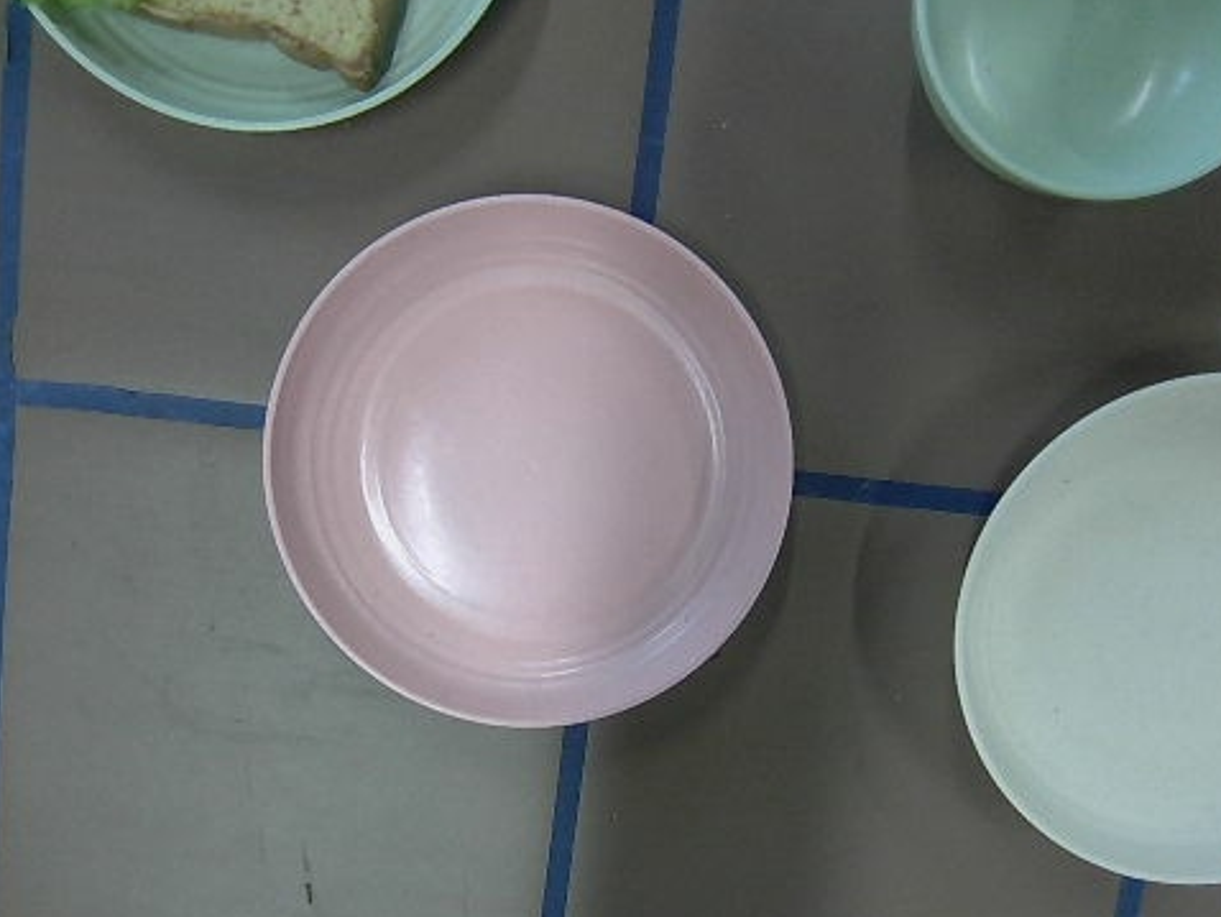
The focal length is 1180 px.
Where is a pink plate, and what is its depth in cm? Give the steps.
Location: (527, 458)
Endpoints: (528, 195), (528, 729)
Size in pixels = 729 - 195 = 534 px
Actual size ≈ 20.6 cm
Depth = focal length × actual size / size in pixels = 1180 × 20.6 / 534 = 45.5 cm
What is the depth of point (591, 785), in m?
0.494
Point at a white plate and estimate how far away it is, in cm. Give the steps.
Location: (1178, 632)
Endpoints: (1167, 381), (1167, 882)
Size in pixels = 882 - 381 = 501 px
Actual size ≈ 19.8 cm
Depth = focal length × actual size / size in pixels = 1180 × 19.8 / 501 = 46.6 cm
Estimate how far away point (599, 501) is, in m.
0.475
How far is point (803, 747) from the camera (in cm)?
49.1
